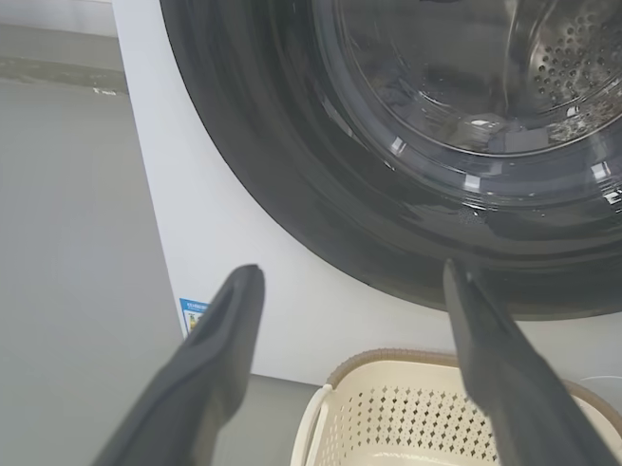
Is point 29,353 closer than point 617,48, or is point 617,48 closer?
point 617,48

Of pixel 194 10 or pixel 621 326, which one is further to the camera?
pixel 621 326

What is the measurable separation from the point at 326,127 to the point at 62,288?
0.558 metres

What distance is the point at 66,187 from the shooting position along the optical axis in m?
0.938

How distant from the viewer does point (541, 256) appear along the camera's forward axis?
0.362m

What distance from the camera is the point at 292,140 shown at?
35.9cm

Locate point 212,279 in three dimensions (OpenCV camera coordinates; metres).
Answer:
(-0.102, 0.049, 0.507)

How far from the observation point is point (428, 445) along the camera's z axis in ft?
1.727

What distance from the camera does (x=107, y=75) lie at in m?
1.177

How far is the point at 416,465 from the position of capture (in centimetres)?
52.5

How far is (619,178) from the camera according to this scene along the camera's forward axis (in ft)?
1.105

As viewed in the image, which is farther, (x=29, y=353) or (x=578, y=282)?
(x=29, y=353)

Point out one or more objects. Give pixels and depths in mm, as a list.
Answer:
- basket (405,428): 521 mm

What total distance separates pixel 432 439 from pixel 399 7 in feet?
1.492

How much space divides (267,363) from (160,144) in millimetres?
287

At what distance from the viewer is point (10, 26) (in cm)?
132.7

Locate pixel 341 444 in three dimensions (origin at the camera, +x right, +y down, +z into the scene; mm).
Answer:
(34, 227, 498)

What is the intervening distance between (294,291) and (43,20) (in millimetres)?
1231
